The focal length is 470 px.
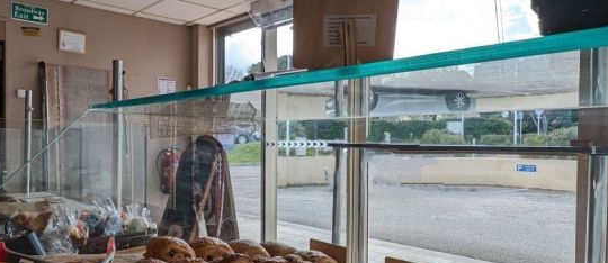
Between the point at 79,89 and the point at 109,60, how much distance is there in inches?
19.5

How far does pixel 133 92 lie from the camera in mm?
5263

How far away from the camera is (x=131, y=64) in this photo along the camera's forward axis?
17.1 feet

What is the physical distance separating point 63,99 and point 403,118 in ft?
14.2

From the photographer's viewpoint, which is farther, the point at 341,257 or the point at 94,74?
the point at 94,74

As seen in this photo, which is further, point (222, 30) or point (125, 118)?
point (222, 30)

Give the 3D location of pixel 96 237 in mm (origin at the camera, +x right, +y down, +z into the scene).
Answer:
(-634, 323, 1348)

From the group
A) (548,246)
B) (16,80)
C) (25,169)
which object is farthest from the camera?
(16,80)

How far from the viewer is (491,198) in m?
3.02

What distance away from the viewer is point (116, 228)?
140 centimetres

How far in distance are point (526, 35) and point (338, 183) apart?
4.16 feet

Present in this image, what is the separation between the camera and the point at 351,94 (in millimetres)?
1235

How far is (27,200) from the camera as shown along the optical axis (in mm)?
1325

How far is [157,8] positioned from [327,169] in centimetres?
373

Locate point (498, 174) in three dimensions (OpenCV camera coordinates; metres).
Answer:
(1.10, 0.25, 2.79)

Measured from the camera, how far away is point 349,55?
0.93 meters

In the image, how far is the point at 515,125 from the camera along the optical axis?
1307 mm

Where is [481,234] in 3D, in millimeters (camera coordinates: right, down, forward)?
(1079, 640, 2977)

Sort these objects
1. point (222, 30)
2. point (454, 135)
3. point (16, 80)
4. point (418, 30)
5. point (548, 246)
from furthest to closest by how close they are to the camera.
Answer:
point (222, 30), point (16, 80), point (548, 246), point (418, 30), point (454, 135)

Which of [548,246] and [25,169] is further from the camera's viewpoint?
[548,246]

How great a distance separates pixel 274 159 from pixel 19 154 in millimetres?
1065

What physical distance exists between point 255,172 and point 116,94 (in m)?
0.64

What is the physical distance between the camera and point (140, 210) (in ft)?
4.94
